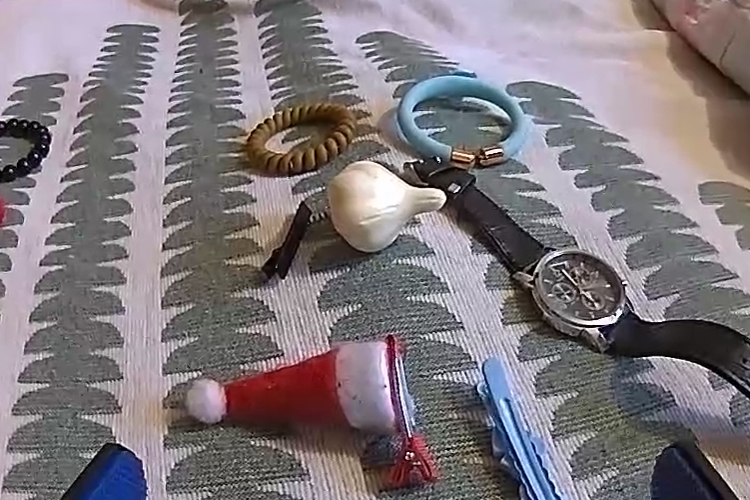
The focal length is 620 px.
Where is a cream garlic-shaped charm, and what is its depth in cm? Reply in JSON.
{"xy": [374, 203], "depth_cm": 21.8}
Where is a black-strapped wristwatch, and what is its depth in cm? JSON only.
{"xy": [579, 293], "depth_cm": 22.9}
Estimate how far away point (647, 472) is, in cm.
18.3
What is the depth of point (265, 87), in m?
0.353
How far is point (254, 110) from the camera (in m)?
0.328
